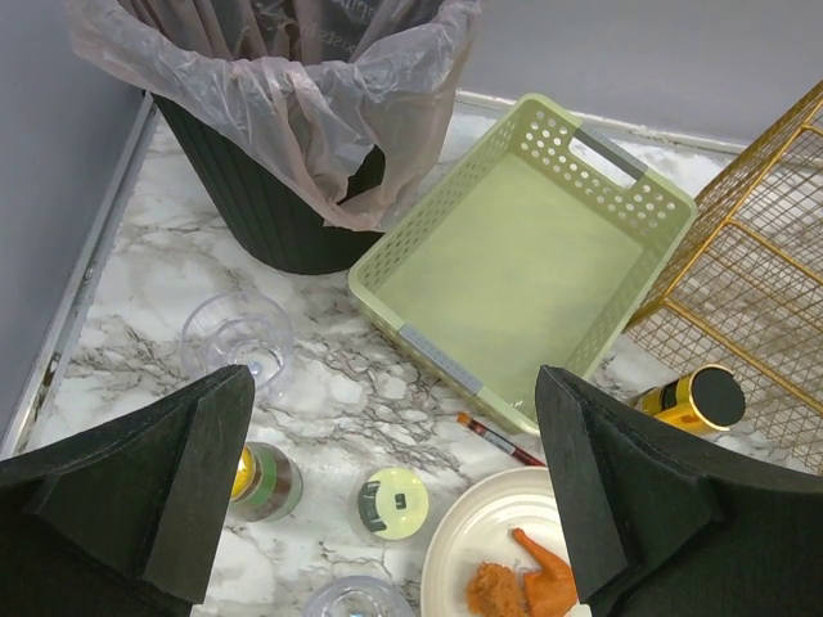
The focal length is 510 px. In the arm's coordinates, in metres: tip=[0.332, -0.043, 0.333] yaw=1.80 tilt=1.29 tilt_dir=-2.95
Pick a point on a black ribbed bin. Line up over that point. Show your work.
Black ribbed bin: at (275, 225)
Where the gripper would land: (358, 482)
Offset right in the picture ≈ -0.078 m
Offset up in the picture ≈ 0.187 m
Picture right, in the arm's axes = (cos(yaw), sin(yaw)) = (cos(1.80), sin(1.80)) = (-0.227, 0.974)
Picture up, in the arm's axes = (-sin(yaw), cos(yaw)) = (-0.974, -0.227)
Move = offset right × picture right + offset up × picture up = -0.078 × (-0.227, 0.974) + 0.187 × (-0.974, -0.227) = (-0.164, -0.118) m
Goal = tip + move = (0.332, -0.043) + (-0.164, -0.118) = (0.168, -0.161) m
Distance to move = √((-0.164)² + (-0.118)²) = 0.202 m
Lined up before moving (within 0.02 m)? 0.202 ≥ 0.02, so no
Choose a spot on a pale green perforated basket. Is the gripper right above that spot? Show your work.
Pale green perforated basket: at (521, 266)
Where the gripper would land: (358, 482)
Offset right in the picture ≈ 0.162 m
Offset up in the picture ≈ 0.219 m
Picture right, in the arm's axes = (cos(yaw), sin(yaw)) = (cos(1.80), sin(1.80)) = (-0.227, 0.974)
Picture up, in the arm's axes = (-sin(yaw), cos(yaw)) = (-0.974, -0.227)
Move = offset right × picture right + offset up × picture up = 0.162 × (-0.227, 0.974) + 0.219 × (-0.974, -0.227) = (-0.250, 0.108) m
Goal = tip + move = (0.332, -0.043) + (-0.250, 0.108) = (0.082, 0.065) m
Distance to move = √((-0.250)² + 0.108²) = 0.272 m
Lined up (within 0.02 m)? 0.272 ≥ 0.02, so no
